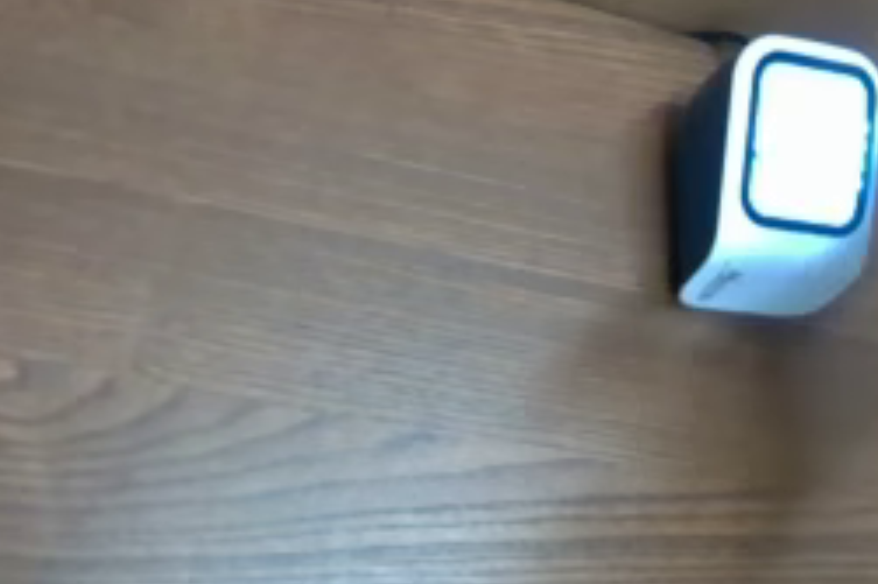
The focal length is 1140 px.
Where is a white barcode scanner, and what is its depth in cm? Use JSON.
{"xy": [778, 145], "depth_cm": 55.5}
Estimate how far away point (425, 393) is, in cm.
54.4
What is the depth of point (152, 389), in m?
0.497
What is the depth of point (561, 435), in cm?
56.7
